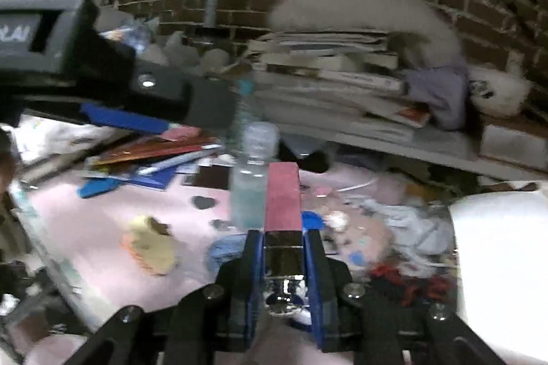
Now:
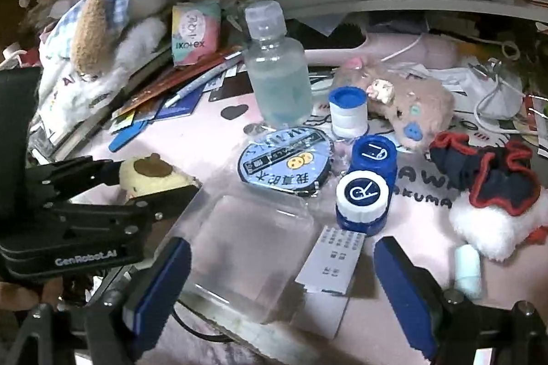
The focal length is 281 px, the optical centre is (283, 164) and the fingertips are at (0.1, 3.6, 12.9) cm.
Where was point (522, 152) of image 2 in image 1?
[441, 285]
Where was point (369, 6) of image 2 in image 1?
[343, 139]
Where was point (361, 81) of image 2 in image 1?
[321, 209]
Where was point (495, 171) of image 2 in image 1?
[418, 297]
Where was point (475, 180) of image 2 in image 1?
[399, 304]
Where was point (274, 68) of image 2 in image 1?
[254, 181]
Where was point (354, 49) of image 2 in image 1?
[321, 175]
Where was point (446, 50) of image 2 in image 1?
[397, 189]
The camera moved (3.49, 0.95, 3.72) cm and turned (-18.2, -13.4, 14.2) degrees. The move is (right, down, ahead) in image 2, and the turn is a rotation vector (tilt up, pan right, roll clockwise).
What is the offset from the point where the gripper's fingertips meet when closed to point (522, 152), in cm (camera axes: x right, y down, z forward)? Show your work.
Match in image 1: (441, 285)
Lens distortion: too large to triangulate
Depth ≈ 11.5 cm
Right of the camera ≈ 13.4 cm
Down from the camera ≈ -0.7 cm
From the fingertips = (right, down, depth) − fingertips = (13.4, -0.7, 11.5) − (0.1, 3.6, 12.9) = (13.3, -4.3, -1.4) cm
Between the fingers? no
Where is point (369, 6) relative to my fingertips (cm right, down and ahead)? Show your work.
Match in image 1: (343, 139)
Lens distortion: too large to triangulate
Depth ≈ 26.1 cm
Right of the camera ≈ 9.4 cm
Down from the camera ≈ -17.4 cm
From the fingertips = (right, down, depth) − fingertips = (9.4, -17.4, 26.1) − (0.1, 3.6, 12.9) = (9.3, -21.0, 13.2) cm
Between the fingers? no
